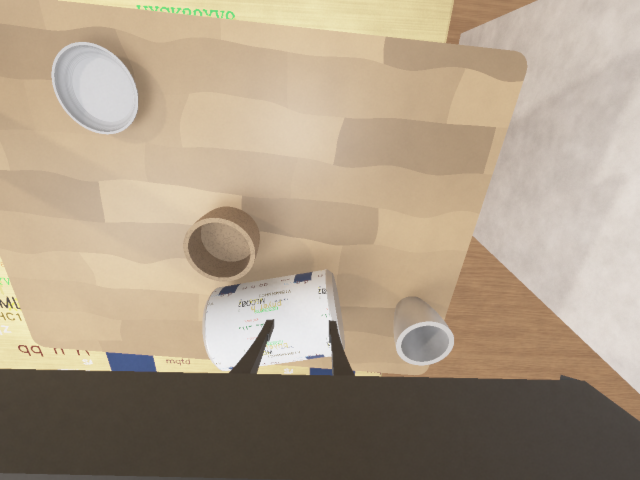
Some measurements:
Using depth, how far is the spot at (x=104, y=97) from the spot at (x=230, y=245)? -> 14.7cm
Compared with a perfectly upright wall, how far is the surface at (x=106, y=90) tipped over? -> 90°
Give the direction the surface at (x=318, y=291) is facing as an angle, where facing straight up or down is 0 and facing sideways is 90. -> 65°
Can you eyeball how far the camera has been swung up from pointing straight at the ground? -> 25°
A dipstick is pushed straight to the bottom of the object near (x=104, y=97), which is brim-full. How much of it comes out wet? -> 0.8cm
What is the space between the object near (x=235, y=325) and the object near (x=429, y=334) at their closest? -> 4.5cm
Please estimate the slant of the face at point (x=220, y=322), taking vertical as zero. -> 45°
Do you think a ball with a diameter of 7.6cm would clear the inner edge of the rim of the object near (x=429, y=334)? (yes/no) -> No
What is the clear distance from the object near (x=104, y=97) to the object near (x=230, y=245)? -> 8.5cm
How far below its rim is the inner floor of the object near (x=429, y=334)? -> 4.8cm
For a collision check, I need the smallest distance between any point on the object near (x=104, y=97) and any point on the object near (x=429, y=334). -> 27.2cm
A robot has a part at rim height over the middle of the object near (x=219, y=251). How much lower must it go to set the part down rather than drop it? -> 2.6cm
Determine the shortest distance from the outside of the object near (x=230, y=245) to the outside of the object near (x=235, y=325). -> 0.8cm
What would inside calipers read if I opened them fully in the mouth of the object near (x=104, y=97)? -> 5.7cm
